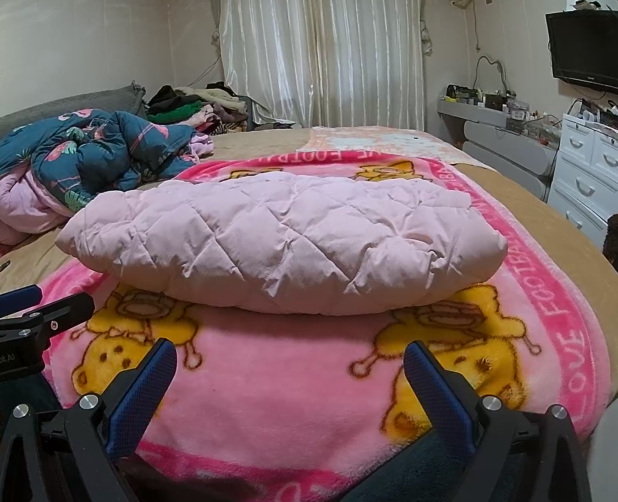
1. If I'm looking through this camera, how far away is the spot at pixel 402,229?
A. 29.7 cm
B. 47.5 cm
A. 29.7 cm
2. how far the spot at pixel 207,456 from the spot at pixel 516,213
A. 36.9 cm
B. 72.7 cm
B. 72.7 cm
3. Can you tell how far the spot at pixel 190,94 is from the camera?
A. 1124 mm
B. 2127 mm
B. 2127 mm
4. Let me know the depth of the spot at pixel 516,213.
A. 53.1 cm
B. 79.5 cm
A. 53.1 cm
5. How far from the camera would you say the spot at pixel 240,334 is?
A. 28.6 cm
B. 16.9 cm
A. 28.6 cm
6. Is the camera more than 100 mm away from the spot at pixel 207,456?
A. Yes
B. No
A. Yes
